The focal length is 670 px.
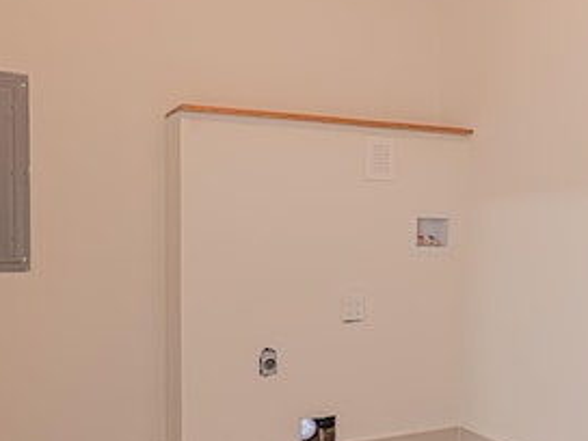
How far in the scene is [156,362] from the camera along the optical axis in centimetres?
324

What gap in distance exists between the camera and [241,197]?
10.2 ft

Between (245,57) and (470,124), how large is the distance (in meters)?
1.24

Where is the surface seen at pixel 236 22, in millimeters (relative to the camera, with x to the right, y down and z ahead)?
(-275, -977, 3439)

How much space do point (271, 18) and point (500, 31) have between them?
1.17m

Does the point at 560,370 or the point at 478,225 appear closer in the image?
the point at 560,370

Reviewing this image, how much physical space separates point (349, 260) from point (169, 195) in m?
0.91

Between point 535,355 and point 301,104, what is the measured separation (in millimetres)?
1724

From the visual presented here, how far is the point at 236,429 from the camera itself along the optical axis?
308 centimetres

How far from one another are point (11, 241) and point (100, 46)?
0.96 meters

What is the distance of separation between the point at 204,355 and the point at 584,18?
2.24 meters

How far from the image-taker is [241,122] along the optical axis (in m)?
3.10

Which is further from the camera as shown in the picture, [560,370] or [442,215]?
[442,215]

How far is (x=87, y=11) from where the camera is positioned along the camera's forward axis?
3.16 metres

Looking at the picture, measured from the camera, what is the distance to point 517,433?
319 cm

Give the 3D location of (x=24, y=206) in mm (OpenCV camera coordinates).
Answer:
(-1160, -54, 3023)

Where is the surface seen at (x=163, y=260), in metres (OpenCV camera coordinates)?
(-0.62, 0.20, 3.27)

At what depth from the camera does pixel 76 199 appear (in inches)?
123

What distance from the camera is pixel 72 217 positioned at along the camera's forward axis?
3.10 m

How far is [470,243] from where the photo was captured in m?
3.56
